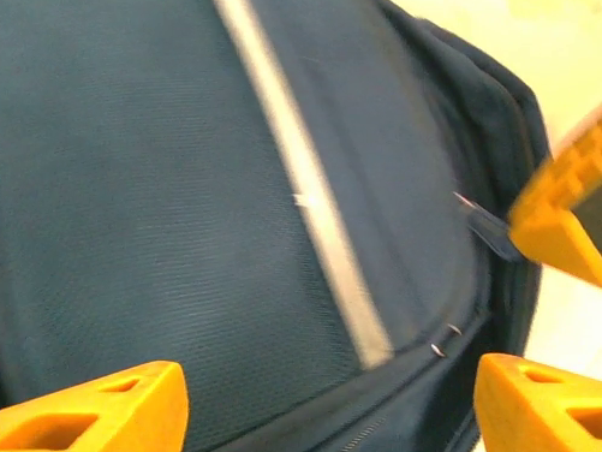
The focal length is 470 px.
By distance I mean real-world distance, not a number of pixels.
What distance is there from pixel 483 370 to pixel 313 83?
12.5 centimetres

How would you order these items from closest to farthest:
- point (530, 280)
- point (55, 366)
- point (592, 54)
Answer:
point (55, 366) < point (530, 280) < point (592, 54)

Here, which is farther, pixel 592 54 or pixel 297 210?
pixel 592 54

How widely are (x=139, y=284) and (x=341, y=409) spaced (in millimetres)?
75

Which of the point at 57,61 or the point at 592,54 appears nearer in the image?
the point at 57,61

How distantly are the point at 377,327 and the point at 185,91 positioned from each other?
0.364 ft

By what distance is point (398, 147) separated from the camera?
175mm

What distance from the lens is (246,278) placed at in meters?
0.151

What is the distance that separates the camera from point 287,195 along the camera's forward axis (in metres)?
0.163

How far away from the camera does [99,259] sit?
0.150m

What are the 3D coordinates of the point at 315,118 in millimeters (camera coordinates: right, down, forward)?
(5, -40, 173)

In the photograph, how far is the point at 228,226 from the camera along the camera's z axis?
0.157m

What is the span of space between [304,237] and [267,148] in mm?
36

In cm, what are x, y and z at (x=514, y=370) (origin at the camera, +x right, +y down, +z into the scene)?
(3.7, 2.5, 8.0)

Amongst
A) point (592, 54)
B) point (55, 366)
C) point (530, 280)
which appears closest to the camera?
point (55, 366)

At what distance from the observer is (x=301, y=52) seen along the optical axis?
0.183 meters

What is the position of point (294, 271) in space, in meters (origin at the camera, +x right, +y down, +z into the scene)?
(-0.002, 0.015, 0.154)

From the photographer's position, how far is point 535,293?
19.3cm

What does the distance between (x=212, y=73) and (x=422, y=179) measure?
91 mm

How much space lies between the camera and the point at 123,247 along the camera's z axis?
15.2 centimetres

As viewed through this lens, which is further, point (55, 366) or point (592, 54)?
point (592, 54)

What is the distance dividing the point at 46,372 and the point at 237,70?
0.122 meters

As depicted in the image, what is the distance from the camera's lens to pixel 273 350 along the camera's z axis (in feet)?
0.478
